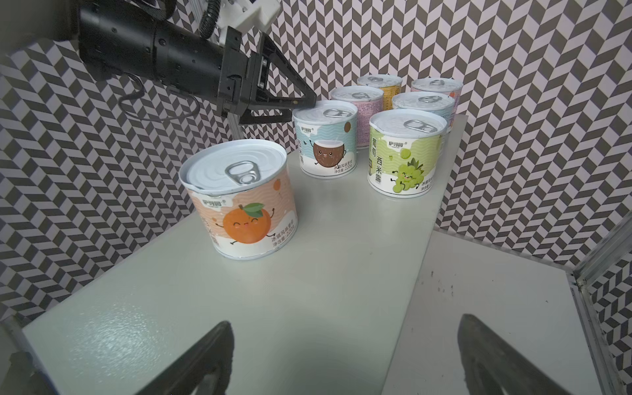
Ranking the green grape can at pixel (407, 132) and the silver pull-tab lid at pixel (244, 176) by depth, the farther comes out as the green grape can.
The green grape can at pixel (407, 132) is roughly 6.7 centimetres across.
